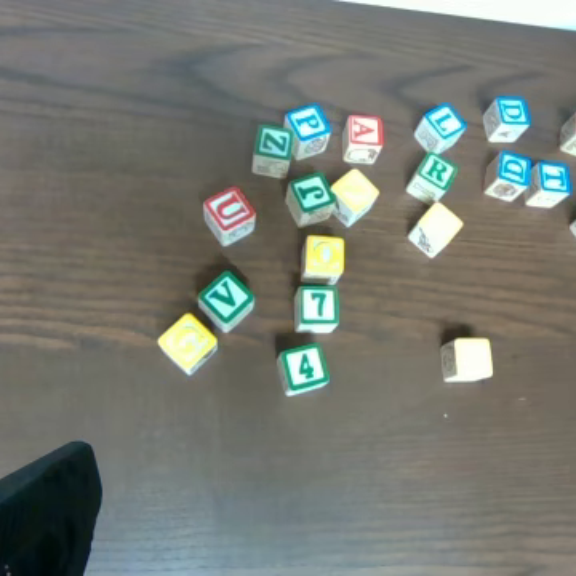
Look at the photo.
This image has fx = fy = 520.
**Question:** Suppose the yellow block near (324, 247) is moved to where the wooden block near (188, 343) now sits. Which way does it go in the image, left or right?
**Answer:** Left.

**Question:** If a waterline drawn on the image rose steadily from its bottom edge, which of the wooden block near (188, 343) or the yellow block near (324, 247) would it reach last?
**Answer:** The yellow block.

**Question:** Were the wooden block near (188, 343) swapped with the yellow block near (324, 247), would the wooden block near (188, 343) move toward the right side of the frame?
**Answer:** Yes.

